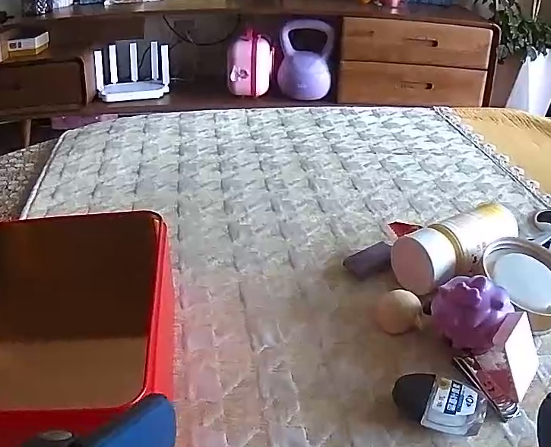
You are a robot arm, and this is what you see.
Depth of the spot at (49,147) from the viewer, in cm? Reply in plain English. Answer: Looks like 67.9 centimeters.
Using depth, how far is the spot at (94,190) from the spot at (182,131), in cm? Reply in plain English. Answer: Roughly 16.0 centimeters.
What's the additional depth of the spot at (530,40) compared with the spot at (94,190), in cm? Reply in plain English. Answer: Around 114.5 centimeters, I think.
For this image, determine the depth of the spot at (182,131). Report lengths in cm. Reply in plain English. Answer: That's 68.1 centimeters.
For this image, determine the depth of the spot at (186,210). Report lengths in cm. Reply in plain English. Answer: Looks like 52.1 centimeters.
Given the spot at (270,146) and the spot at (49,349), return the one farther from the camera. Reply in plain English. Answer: Looks like the spot at (270,146).
